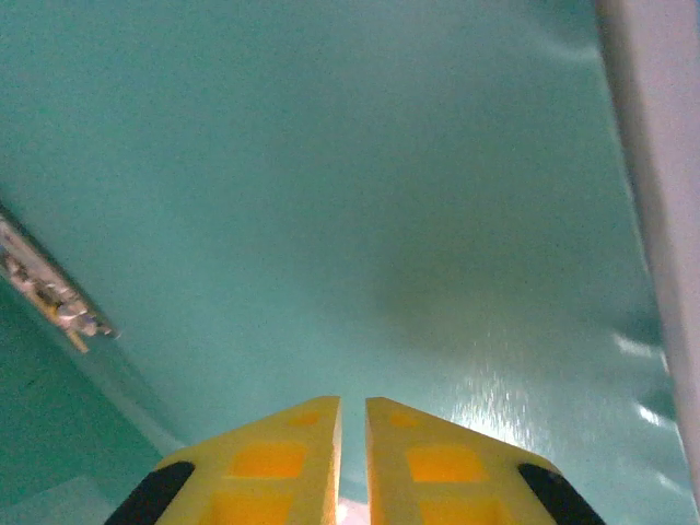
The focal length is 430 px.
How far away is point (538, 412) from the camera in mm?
93

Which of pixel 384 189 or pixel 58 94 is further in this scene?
pixel 58 94

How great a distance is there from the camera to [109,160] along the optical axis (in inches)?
4.35

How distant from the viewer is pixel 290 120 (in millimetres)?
75

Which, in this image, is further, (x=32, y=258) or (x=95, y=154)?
(x=32, y=258)

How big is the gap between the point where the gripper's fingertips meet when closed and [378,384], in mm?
25

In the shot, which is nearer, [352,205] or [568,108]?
[568,108]

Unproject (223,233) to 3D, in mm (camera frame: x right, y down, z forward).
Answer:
(-31, -7, 107)

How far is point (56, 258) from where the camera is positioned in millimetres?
176

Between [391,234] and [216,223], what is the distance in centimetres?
4.8

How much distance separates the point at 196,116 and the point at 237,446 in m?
0.06

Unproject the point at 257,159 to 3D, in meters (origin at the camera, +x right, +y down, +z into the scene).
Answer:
(-0.018, -0.020, 0.085)

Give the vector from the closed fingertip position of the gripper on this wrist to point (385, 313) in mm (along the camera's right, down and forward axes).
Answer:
(7, -22, 2)

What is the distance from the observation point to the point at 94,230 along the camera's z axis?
0.465ft

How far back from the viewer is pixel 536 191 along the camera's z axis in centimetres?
6.2

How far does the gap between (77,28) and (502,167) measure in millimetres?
87

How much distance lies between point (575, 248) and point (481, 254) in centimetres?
1.5

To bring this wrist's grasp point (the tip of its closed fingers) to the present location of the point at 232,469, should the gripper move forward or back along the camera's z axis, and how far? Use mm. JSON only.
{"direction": "back", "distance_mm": 28}

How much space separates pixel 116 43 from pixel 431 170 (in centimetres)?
6.7

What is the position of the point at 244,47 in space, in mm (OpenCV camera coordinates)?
(-17, -35, 70)

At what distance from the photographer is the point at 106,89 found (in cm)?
9.3

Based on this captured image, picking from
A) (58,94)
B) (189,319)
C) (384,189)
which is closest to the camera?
(384,189)

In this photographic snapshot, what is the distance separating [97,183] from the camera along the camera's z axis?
12.1cm

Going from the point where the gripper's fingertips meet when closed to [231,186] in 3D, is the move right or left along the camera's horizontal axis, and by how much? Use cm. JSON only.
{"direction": "left", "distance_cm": 2.7}

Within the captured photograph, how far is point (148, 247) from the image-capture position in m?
0.13

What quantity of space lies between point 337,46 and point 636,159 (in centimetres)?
4.3

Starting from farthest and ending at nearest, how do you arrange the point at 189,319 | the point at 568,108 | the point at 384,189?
the point at 189,319, the point at 384,189, the point at 568,108
